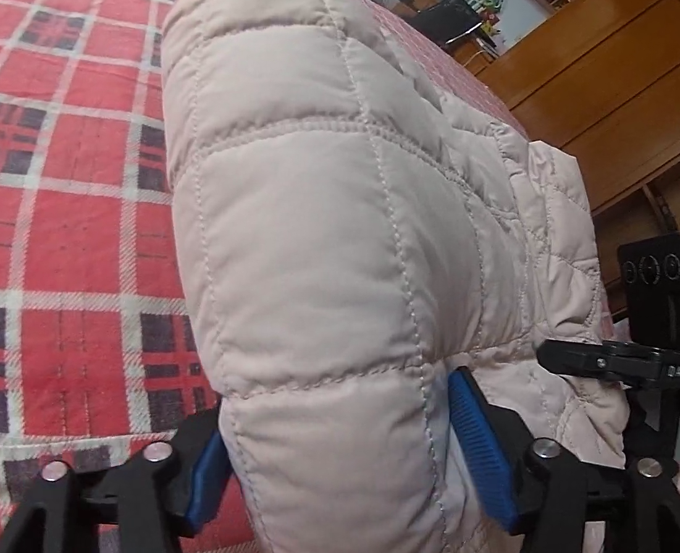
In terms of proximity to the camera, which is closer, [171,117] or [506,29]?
[171,117]

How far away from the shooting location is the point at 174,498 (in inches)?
2.59

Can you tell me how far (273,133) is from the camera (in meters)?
0.09

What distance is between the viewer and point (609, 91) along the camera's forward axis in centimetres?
138.4

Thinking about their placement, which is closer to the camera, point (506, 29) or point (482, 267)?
point (482, 267)

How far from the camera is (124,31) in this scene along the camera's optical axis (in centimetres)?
18.7

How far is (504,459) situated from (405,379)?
1.24 inches

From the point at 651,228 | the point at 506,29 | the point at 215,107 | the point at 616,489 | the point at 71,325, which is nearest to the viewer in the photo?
the point at 616,489

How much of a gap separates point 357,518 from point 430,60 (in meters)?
0.72

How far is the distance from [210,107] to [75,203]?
8.8cm

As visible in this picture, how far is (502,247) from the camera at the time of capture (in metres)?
0.16

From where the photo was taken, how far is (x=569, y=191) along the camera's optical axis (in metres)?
0.24

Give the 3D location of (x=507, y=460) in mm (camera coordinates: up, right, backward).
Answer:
(-42, 38, -74)

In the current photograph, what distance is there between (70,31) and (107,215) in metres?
0.15

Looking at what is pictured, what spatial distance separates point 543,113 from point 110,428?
216.5 centimetres

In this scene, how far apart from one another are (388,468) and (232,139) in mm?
93

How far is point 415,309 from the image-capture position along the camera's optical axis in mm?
97

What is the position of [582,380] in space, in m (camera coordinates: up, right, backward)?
(-0.055, 0.129, -0.168)

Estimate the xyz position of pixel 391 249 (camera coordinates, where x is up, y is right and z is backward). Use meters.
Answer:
(0.007, 0.013, -0.097)

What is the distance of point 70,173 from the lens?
135 millimetres

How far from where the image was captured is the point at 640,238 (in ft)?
4.80

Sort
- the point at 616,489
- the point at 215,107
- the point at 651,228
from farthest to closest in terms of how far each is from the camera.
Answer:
the point at 651,228 → the point at 215,107 → the point at 616,489
